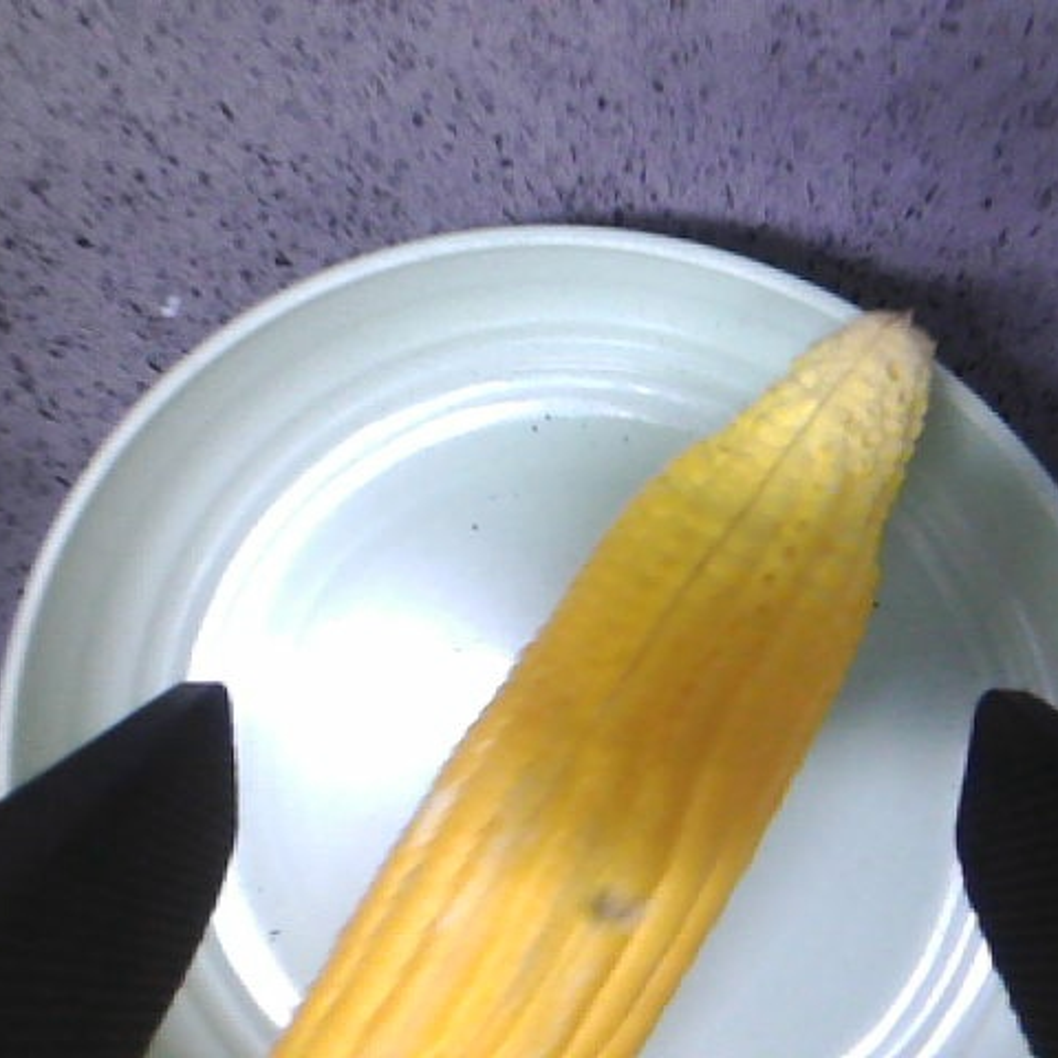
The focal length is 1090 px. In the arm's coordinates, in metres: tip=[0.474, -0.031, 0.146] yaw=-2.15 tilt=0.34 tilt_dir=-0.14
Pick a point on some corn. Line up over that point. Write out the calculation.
Corn: pixel (549, 893)
Where the gripper would land: (630, 726)
Offset right in the picture ≈ -0.010 m
Offset up in the picture ≈ -0.021 m
Picture right, in the arm's axes = (cos(yaw), sin(yaw)) = (cos(-2.15), sin(-2.15)) = (-0.547, -0.837)
Picture up, in the arm's axes = (-sin(yaw), cos(yaw)) = (0.837, -0.547)
Move = offset right × picture right + offset up × picture up = -0.010 × (-0.547, -0.837) + (-0.021) × (0.837, -0.547) = (-0.012, 0.020) m
Goal = tip + move = (0.474, -0.031) + (-0.012, 0.020) = (0.462, -0.011) m
Distance to move = √((-0.012)² + 0.020²) = 0.023 m
Lined up before moving (within 0.02 m)? 0.023 ≥ 0.02, so no
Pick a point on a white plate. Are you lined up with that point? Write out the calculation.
White plate: pixel (349, 505)
Where the gripper would land: (630, 726)
Offset right in the picture ≈ -0.061 m
Offset up in the picture ≈ 0.022 m
Picture right, in the arm's axes = (cos(yaw), sin(yaw)) = (cos(-2.15), sin(-2.15)) = (-0.547, -0.837)
Picture up, in the arm's axes = (-sin(yaw), cos(yaw)) = (0.837, -0.547)
Move = offset right × picture right + offset up × picture up = -0.061 × (-0.547, -0.837) + 0.022 × (0.837, -0.547) = (0.052, 0.039) m
Goal = tip + move = (0.474, -0.031) + (0.052, 0.039) = (0.526, 0.008) m
Distance to move = √(0.052² + 0.039²) = 0.065 m
Lined up (within 0.02 m)? 0.065 ≥ 0.02, so no
